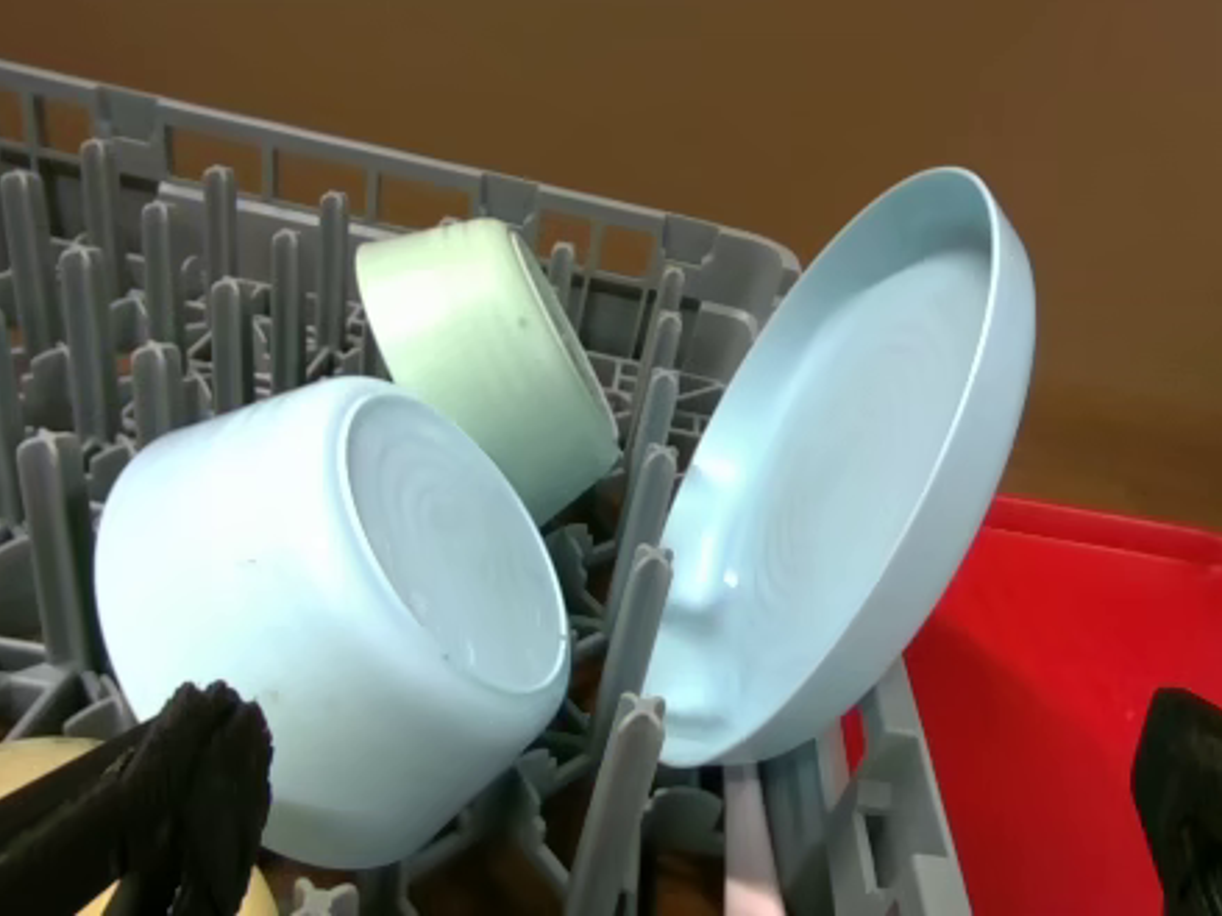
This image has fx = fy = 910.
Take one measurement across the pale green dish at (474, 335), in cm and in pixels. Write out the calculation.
Actual size ≈ 10.1 cm
Edges: (417, 232), (564, 504)
Size in the image = √((564 − 417)² + (504 − 232)²) = 309 px
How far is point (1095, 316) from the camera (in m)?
0.645
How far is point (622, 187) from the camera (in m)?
0.586
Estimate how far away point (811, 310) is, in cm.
32.7
